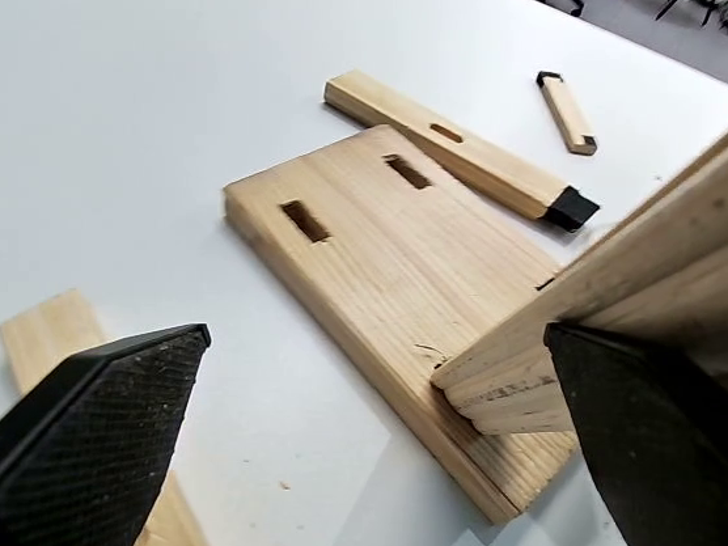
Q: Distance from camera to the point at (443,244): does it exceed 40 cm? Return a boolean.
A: False
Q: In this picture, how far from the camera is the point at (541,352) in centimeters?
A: 10.0 cm.
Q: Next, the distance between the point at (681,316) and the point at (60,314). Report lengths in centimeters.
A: 22.5 cm.
